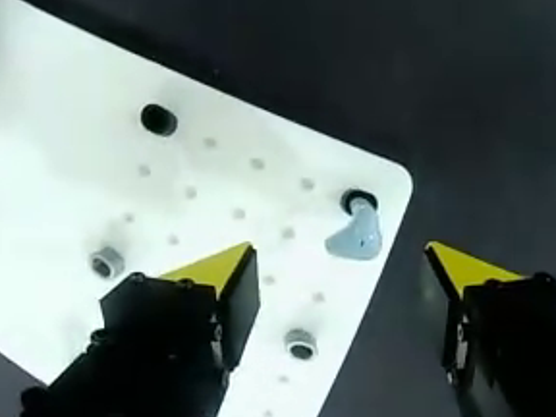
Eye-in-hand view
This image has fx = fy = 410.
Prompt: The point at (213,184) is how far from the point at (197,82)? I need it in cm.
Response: 4.1 cm.

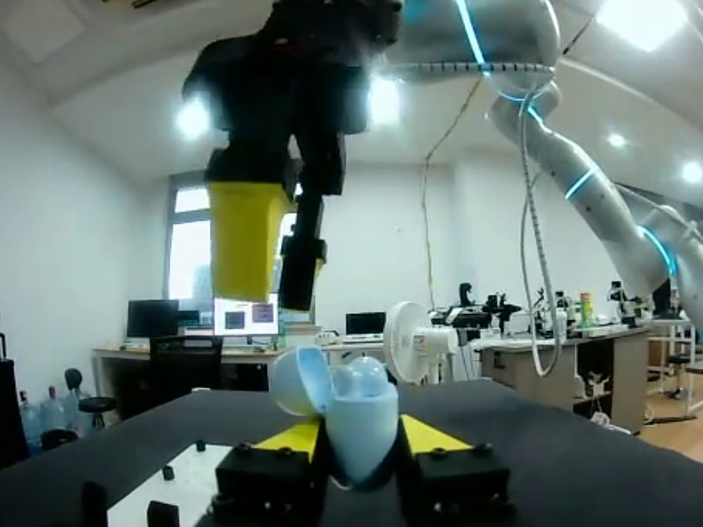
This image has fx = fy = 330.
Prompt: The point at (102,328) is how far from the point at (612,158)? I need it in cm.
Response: 504.7 cm.

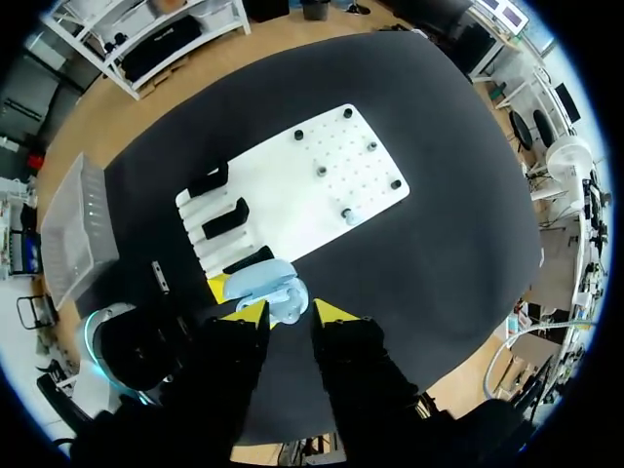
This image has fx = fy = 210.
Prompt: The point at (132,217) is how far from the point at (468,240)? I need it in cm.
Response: 55.7 cm.

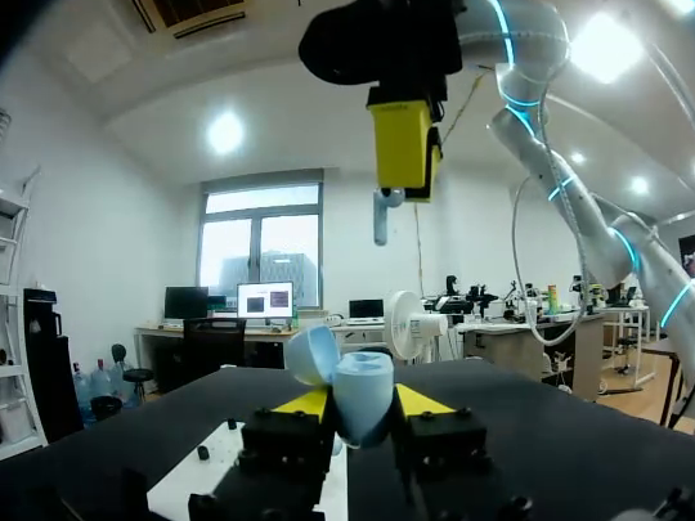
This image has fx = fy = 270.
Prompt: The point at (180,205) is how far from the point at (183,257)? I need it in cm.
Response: 65.4 cm.

